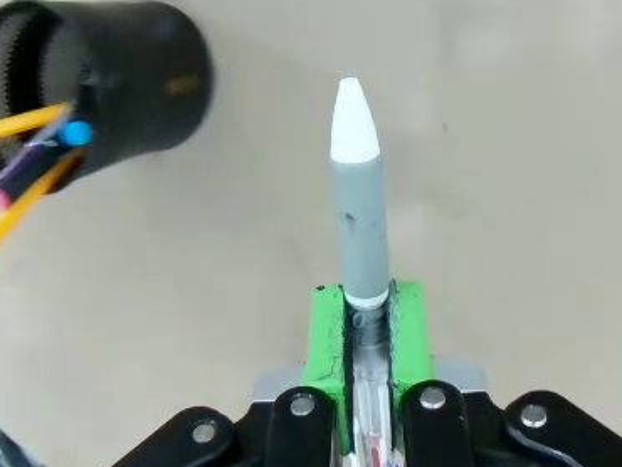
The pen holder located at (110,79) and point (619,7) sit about 22 centimetres from each other.
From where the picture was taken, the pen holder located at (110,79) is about 23 centimetres away.
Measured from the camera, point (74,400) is 42 centimetres away.
